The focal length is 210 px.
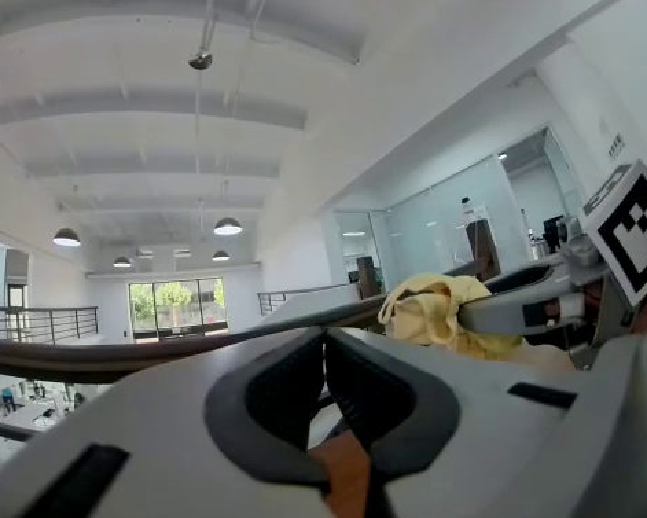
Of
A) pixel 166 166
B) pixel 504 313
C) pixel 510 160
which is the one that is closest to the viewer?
pixel 504 313

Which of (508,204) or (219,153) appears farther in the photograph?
(219,153)

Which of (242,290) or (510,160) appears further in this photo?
(242,290)

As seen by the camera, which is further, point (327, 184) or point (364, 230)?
point (364, 230)

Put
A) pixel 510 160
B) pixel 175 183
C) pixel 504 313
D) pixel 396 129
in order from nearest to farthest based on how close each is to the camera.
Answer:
pixel 504 313
pixel 396 129
pixel 510 160
pixel 175 183

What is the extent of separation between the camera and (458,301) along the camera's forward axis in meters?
0.166

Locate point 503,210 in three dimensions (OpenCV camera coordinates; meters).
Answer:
(2.652, -0.620, 2.431)

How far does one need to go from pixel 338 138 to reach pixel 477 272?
2.237 metres

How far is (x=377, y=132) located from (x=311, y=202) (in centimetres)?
158.8

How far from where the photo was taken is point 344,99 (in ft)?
7.163

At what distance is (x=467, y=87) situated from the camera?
3.339ft

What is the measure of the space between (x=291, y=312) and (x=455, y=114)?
2.345 metres

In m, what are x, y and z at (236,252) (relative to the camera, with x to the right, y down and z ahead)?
(-2.404, -0.155, 5.519)

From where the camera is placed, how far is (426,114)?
136.6cm

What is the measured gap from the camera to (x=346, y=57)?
176.1cm

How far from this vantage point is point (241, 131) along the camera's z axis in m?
2.858

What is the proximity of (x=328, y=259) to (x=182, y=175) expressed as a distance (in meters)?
3.269

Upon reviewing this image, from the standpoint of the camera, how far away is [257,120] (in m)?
2.604

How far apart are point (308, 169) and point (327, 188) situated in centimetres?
68.4

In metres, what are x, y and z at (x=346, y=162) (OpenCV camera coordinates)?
(0.290, -1.169, 2.337)

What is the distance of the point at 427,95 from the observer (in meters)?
1.301

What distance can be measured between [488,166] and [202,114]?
431.5 cm

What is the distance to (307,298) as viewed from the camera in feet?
6.968
